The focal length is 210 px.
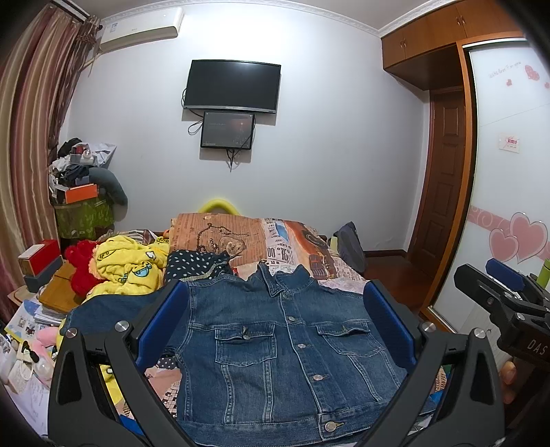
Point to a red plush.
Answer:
[80,264]

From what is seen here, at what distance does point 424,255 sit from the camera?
6.159 feet

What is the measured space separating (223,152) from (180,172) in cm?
38.5

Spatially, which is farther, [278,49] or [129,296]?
[278,49]

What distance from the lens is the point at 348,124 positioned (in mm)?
1691

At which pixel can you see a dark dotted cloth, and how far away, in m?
[195, 264], 0.596 m

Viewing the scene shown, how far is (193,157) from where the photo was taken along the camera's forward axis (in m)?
1.55

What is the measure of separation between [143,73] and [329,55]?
166.1 cm

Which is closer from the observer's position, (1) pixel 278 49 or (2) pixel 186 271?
(2) pixel 186 271

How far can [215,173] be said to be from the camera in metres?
1.63

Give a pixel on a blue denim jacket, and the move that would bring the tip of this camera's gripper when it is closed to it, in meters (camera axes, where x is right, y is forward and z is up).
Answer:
(275, 350), offset (-0.001, 0.226, -0.215)

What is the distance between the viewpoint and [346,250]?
1.78 meters

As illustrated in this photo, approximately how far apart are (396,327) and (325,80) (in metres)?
1.98

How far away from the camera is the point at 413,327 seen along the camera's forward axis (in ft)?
0.21

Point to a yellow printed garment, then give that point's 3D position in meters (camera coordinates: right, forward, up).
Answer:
[130, 268], at (-0.468, 0.554, -0.152)

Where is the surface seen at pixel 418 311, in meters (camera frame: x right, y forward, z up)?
(1.106, 1.259, -0.696)

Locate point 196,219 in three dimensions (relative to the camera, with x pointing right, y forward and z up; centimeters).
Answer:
(-36.2, 91.5, 1.0)

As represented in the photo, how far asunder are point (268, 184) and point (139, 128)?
4.060ft

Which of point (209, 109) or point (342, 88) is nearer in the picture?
point (209, 109)

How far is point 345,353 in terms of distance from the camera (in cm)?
33.0

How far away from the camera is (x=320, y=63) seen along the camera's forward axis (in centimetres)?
146.3

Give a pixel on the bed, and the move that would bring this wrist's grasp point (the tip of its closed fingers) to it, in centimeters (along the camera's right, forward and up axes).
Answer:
(323, 268), offset (19.3, 69.8, -15.6)
